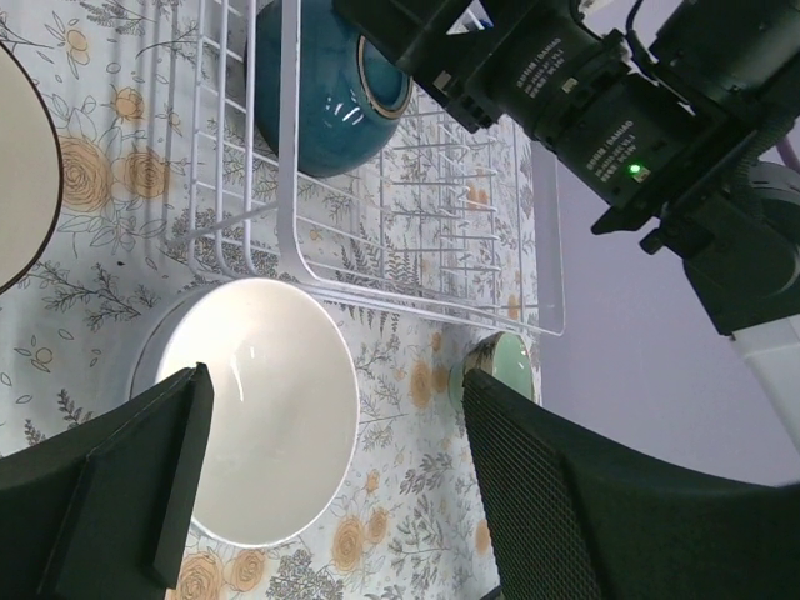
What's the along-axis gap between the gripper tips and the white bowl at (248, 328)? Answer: 3.3in
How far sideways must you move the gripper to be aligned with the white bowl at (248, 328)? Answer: 1.8in left
